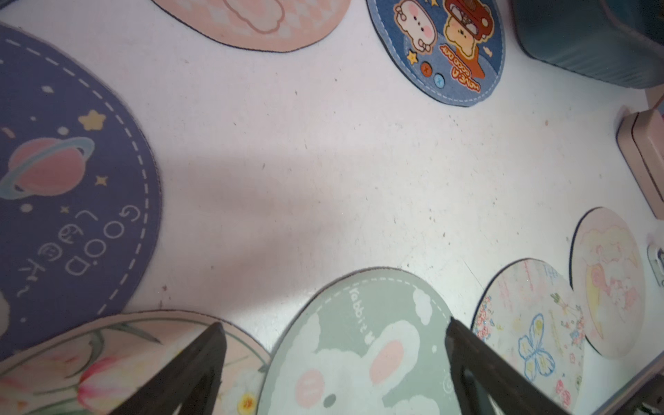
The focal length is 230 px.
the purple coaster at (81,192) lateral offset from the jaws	left by 13 cm
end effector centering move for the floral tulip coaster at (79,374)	left by 13 cm, down by 3 cm
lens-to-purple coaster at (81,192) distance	12 cm
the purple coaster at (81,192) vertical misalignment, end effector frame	up by 4 cm
